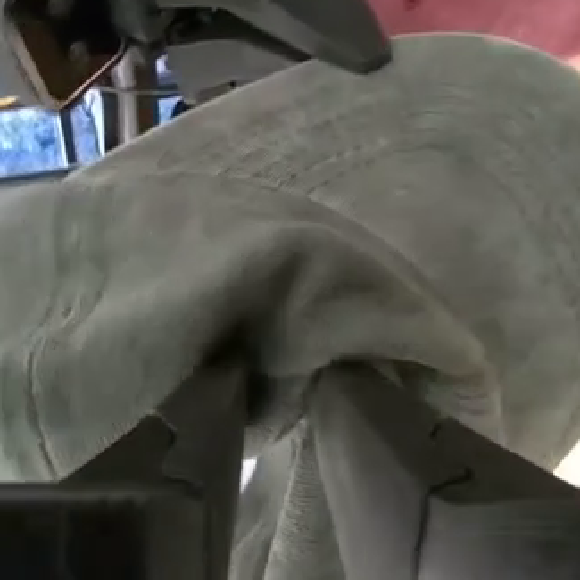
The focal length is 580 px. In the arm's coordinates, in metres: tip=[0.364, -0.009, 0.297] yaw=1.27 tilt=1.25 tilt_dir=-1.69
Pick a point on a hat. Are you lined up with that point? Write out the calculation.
Hat: at (452, 266)
Where the gripper would land if it went straight down: (503, 315)
Error right in the image ≈ -0.005 m
Error up in the image ≈ 0.011 m
Image right, in the arm's axes = (cos(yaw), sin(yaw)) = (cos(1.27), sin(1.27)) = (0.296, 0.955)
Image up, in the arm's axes = (-sin(yaw), cos(yaw)) = (-0.955, 0.296)
Move = error right × image right + error up × image up = -0.005 × (0.296, 0.955) + 0.011 × (-0.955, 0.296) = (-0.012, -0.002) m
Goal = tip + move = (0.364, -0.009) + (-0.012, -0.002) = (0.352, -0.011) m
Distance to move = √((-0.012)² + (-0.002)²) = 0.012 m
Lined up (within 0.02 m)? 0.012 < 0.02, so yes
